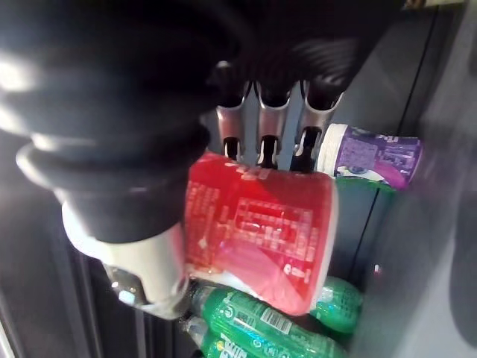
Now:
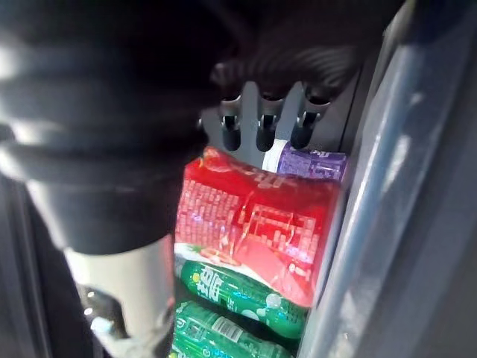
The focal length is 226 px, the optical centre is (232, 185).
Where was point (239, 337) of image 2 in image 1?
[289, 329]
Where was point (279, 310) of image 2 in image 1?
[330, 303]
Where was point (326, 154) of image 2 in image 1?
[395, 138]
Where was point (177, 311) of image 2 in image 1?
[224, 301]
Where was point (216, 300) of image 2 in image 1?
hidden
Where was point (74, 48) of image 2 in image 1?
on the gripper
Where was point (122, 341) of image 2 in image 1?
moved
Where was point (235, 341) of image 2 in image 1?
[286, 333]
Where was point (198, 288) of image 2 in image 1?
hidden
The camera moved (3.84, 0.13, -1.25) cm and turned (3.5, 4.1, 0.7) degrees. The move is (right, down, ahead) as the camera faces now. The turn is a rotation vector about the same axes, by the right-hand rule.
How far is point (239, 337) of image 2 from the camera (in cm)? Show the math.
In image 1: (289, 329)
Lens distortion: small
With the camera's turn undone = (289, 329) rotated by (-3.5, -4.1, -0.7) degrees = (276, 346)
Parallax in x = 276 - 239 = 37 px
Pixels from centre = 276 - 232 = 44 px
Depth = (focal length · move right - pixels from centre · move ahead) / parallax = (226 · 3.84 - 44 · (-1.25)) / 37 = (867.84 - (-55)) / 37 = 922.84 / 37 = 24.9 cm
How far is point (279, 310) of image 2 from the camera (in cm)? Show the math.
In image 1: (330, 303)
Lens distortion: small
With the camera's turn undone = (330, 303) rotated by (-3.5, -4.1, -0.7) degrees = (316, 316)
Parallax in x = 316 - 279 = 37 px
Pixels from centre = 316 - 232 = 84 px
Depth = (focal length · move right - pixels from centre · move ahead) / parallax = (226 · 3.84 - 84 · (-1.25)) / 37 = (867.84 - (-105)) / 37 = 972.84 / 37 = 26.3 cm
